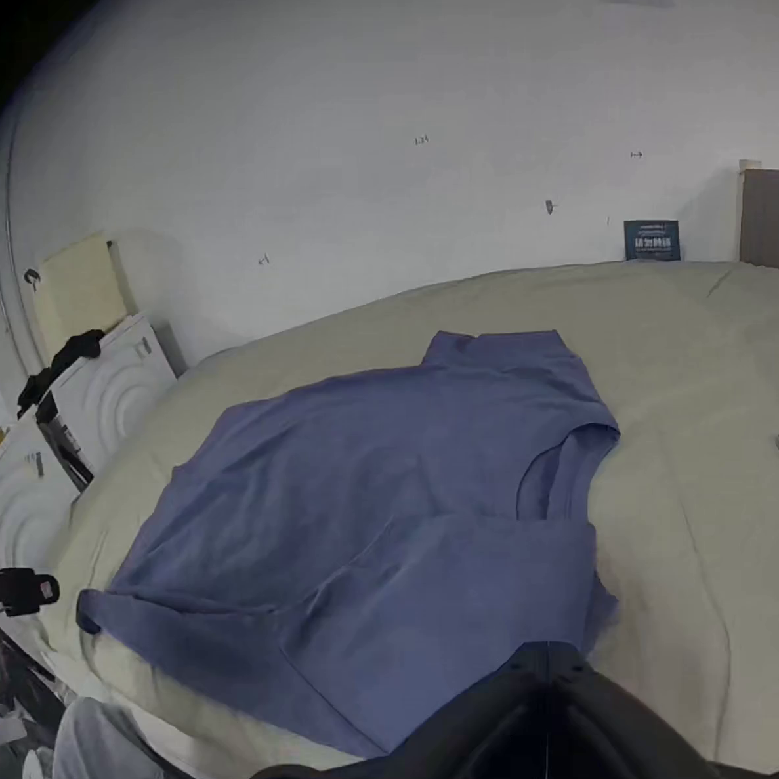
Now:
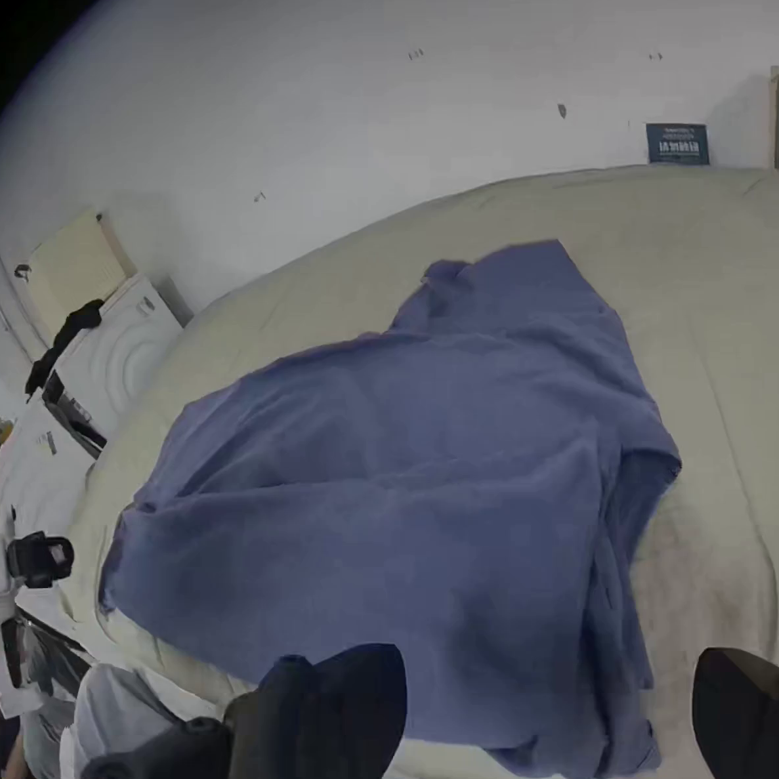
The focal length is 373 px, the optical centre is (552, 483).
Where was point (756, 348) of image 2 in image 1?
[713, 444]
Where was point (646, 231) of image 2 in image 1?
[622, 334]
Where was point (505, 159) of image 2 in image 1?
[496, 251]
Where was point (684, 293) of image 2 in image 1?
[653, 396]
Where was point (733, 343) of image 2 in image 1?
[693, 440]
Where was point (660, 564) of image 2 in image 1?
[632, 625]
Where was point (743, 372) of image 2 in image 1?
[701, 465]
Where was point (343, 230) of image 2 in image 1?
[341, 304]
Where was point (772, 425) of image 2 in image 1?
[724, 510]
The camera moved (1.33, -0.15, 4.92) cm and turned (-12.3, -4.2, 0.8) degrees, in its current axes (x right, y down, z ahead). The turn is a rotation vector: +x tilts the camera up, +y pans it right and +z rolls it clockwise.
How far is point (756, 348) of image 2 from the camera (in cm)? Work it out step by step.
Same point in image 1: (713, 444)
Lens distortion: too large to triangulate
Depth ≈ 25.8 cm
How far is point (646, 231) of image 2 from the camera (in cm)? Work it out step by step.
Same point in image 1: (622, 334)
Lens distortion: too large to triangulate
Depth ≈ 39.5 cm
